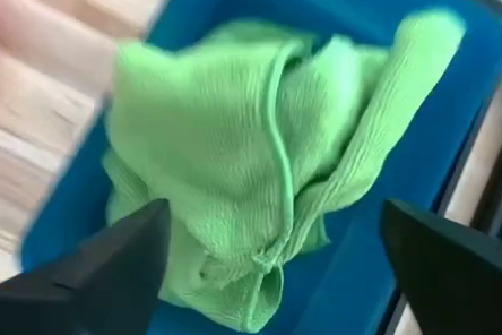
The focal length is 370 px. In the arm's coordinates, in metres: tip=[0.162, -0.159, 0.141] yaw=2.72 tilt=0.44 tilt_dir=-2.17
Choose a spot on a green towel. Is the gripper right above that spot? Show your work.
Green towel: at (250, 162)
Going straight down, the gripper lands at: (258, 202)
Offset right in the picture ≈ -0.003 m
Offset up in the picture ≈ 0.017 m
Picture right, in the arm's axes = (cos(yaw), sin(yaw)) = (cos(2.72), sin(2.72)) = (-0.912, 0.409)
Picture up, in the arm's axes = (-sin(yaw), cos(yaw)) = (-0.409, -0.912)
Move = offset right × picture right + offset up × picture up = -0.003 × (-0.912, 0.409) + 0.017 × (-0.409, -0.912) = (-0.004, -0.017) m
Target = tip + move = (0.162, -0.159) + (-0.004, -0.017) = (0.158, -0.176) m
Length of the move = √((-0.004)² + (-0.017)²) = 0.017 m
Lined up (within 0.02 m)? 0.017 < 0.02, so yes
